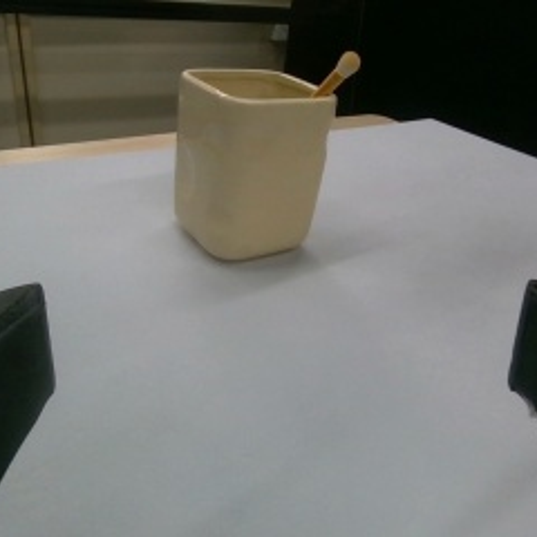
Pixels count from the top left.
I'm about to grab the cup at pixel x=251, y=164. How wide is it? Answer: 0.096 m.
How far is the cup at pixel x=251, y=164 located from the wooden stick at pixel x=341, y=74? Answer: 0.078 m.
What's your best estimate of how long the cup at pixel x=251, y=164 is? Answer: 0.136 m.
